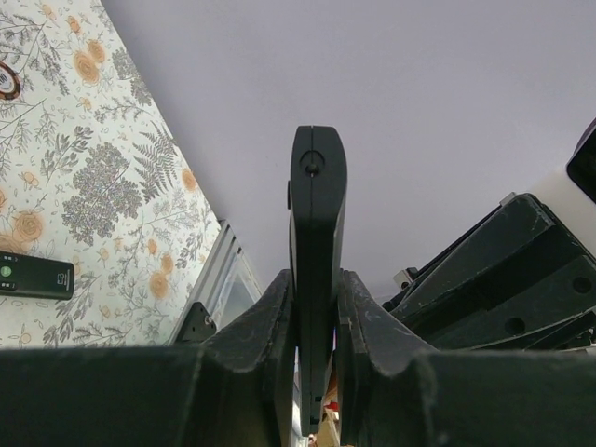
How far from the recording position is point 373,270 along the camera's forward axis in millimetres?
862

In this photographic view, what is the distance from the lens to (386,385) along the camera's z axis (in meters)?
0.044

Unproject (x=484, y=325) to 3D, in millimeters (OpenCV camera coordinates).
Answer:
(84, 46, 172)

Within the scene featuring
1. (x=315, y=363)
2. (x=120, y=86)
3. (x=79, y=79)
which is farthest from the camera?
(x=120, y=86)

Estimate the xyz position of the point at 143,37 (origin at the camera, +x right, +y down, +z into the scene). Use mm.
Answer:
(-240, -291, 645)

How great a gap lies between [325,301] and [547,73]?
0.661 m

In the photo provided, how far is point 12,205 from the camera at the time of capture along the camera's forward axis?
404mm

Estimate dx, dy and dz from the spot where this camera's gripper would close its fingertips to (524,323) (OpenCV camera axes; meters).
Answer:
(0.092, 0.024, 0.020)

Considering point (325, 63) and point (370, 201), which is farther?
point (370, 201)

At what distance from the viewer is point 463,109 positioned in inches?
25.15

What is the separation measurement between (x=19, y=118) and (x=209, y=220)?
0.375m

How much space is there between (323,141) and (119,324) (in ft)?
1.582

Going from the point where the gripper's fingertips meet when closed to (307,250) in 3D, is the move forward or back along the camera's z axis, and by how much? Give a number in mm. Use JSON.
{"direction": "back", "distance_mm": 53}

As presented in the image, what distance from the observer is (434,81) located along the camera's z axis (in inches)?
24.49

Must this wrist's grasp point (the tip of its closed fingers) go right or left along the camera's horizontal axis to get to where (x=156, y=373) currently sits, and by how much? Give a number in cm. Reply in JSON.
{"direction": "left", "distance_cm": 2.0}

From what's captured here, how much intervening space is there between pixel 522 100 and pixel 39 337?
71.6 cm

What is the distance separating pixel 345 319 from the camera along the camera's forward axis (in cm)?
9.3

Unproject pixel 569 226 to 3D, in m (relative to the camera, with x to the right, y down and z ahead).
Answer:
(0.130, 0.002, 0.182)

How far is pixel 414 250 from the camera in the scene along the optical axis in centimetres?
81.7

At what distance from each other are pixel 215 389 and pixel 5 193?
0.452m

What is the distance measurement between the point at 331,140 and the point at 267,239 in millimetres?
761

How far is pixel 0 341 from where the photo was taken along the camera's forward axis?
0.367 metres

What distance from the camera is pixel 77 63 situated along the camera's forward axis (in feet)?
1.729

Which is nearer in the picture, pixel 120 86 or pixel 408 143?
pixel 120 86

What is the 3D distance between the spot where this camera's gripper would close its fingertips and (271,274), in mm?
769

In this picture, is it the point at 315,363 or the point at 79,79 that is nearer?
the point at 315,363

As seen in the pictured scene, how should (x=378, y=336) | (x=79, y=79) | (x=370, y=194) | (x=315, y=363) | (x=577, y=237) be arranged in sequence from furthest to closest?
(x=370, y=194) > (x=79, y=79) > (x=577, y=237) > (x=315, y=363) > (x=378, y=336)
